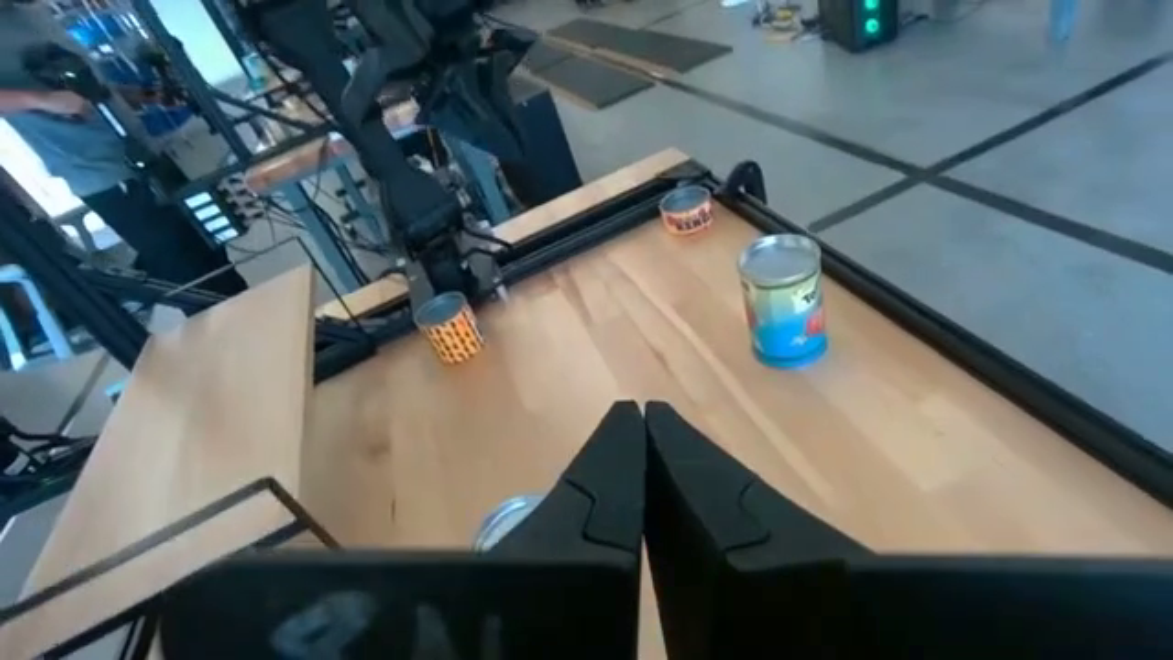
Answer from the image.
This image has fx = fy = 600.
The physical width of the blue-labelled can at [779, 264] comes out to 62 mm.
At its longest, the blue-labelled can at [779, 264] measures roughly 116 mm.
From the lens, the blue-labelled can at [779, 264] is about 488 mm away.
